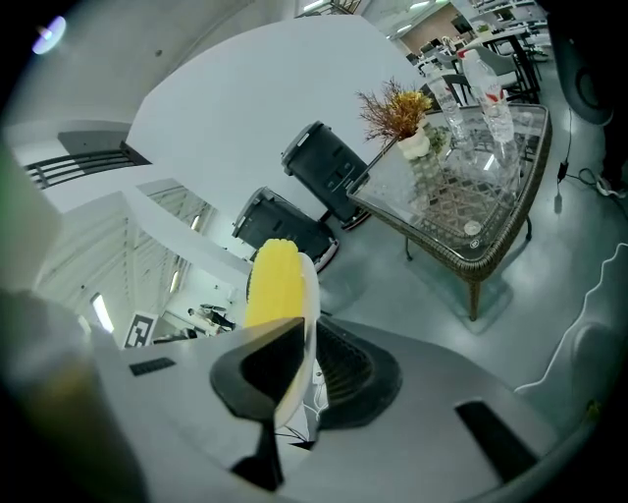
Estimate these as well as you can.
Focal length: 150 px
- For this image, determine the depth of the point at (388, 303). Round it. Tell me briefly.
- 0.9 metres from the camera.
- Which is farther out, the point at (210, 221) or the point at (214, 268)? Answer in a sentence.
- The point at (210, 221) is the farther one.
- Is the point at (183, 300) nearer to the camera than the point at (377, 241), or the other way round? Tell me briefly.
- The point at (377, 241), it seems.
- Who's closer to the camera, the point at (282, 296) or the point at (299, 233)? Answer in a sentence.
- The point at (282, 296) is nearer.
- What distance separates the point at (388, 303) from the point at (377, 241)? Round it. Answer in a sentence.
- I get 0.6 metres.
